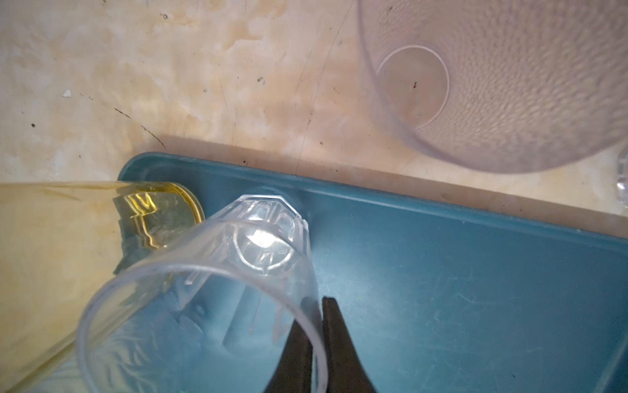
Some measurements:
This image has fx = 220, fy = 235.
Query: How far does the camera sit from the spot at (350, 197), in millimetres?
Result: About 154 millimetres
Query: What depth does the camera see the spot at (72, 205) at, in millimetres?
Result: About 97 millimetres
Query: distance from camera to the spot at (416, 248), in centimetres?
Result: About 15.6 centimetres
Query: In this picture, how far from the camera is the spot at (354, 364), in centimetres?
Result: About 6.2 centimetres
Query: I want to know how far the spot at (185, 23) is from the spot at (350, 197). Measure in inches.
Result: About 6.3 inches
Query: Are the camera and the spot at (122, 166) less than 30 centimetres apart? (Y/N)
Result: Y
